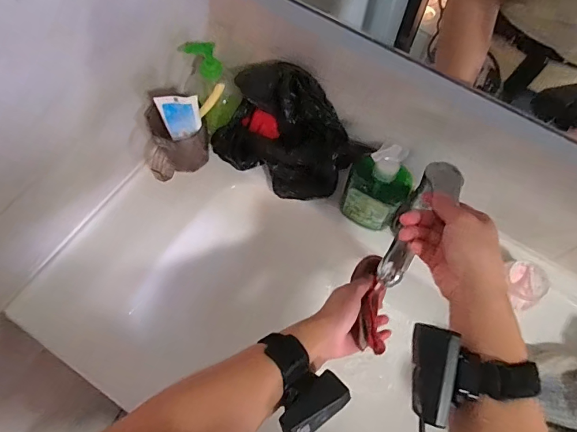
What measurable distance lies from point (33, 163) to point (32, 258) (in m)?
0.151

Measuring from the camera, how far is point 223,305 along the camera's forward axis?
65.6 centimetres

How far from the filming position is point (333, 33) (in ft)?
1.977

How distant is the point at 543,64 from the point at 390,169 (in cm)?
31.8

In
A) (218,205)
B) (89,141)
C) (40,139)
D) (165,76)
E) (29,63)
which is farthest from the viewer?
(218,205)

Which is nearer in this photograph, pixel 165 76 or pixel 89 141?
pixel 89 141

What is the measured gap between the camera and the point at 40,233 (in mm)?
535

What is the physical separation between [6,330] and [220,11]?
535 millimetres

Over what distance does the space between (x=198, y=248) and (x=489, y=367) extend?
0.440m

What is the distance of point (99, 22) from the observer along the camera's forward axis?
1.424 ft

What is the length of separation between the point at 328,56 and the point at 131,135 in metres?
0.319

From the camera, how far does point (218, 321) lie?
652 millimetres

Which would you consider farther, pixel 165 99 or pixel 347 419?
pixel 347 419

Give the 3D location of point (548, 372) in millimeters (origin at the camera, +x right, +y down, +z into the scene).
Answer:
(338, 204, 520)

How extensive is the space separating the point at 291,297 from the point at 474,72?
44.9 cm

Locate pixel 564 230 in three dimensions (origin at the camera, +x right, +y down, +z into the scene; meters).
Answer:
(0.365, 0.018, 0.523)

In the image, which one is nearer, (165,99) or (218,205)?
(165,99)

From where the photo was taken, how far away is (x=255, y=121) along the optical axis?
0.615m

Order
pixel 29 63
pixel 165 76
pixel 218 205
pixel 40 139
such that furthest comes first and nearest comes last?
pixel 218 205 > pixel 165 76 > pixel 40 139 > pixel 29 63

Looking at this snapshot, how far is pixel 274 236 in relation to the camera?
68.5 centimetres

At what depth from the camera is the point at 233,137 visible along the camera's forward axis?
2.063ft

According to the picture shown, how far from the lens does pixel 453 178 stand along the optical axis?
0.462 m

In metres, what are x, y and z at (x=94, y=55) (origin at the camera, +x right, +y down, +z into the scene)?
(-0.215, -0.180, 0.452)
